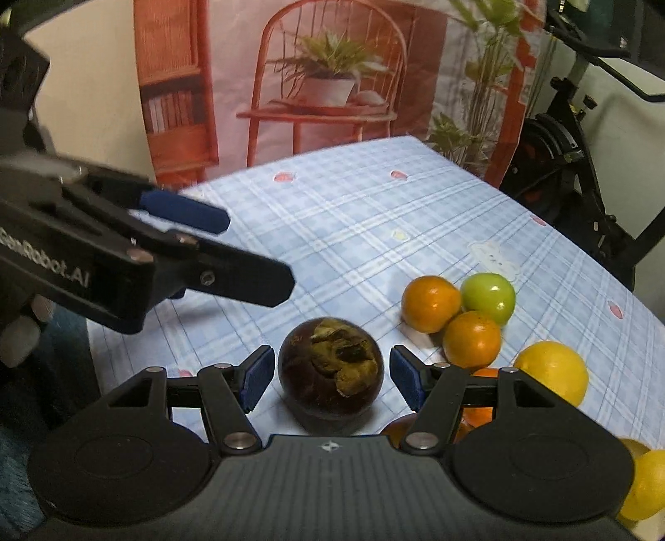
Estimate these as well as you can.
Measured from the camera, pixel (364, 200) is 335 millimeters away.
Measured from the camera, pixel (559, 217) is 863 millimeters away.
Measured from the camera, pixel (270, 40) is 581 millimeters away.
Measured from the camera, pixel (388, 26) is 594 millimeters away.
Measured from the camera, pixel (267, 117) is 729 millimeters away.
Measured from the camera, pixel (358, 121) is 785 millimeters away.
